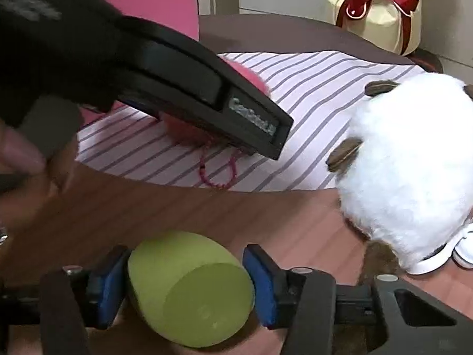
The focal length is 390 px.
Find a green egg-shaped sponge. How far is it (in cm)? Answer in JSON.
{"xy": [191, 289], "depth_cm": 10.6}
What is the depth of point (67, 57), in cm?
8.1
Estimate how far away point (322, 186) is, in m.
0.202
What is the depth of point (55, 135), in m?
0.123
